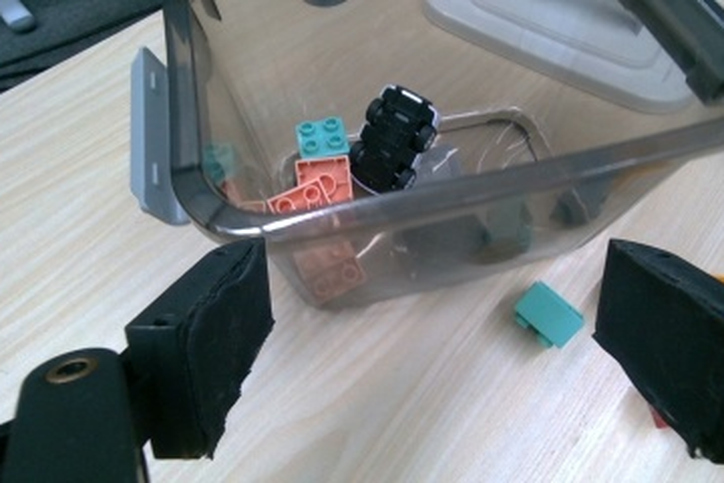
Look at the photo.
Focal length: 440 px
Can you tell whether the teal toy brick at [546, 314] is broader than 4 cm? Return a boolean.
false

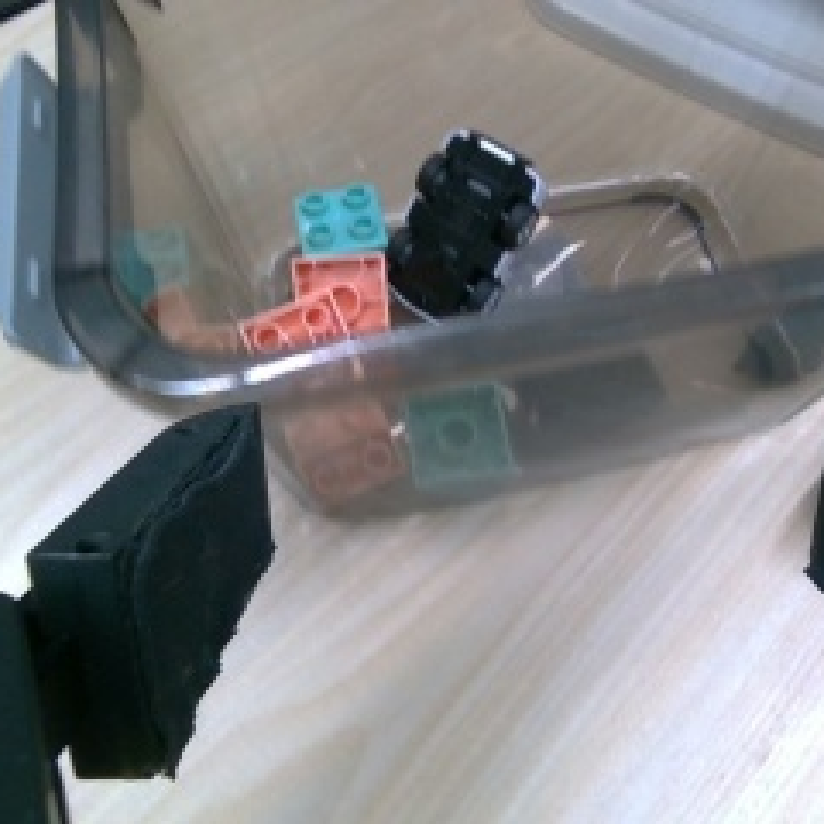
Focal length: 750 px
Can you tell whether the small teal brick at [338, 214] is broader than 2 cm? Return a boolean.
true

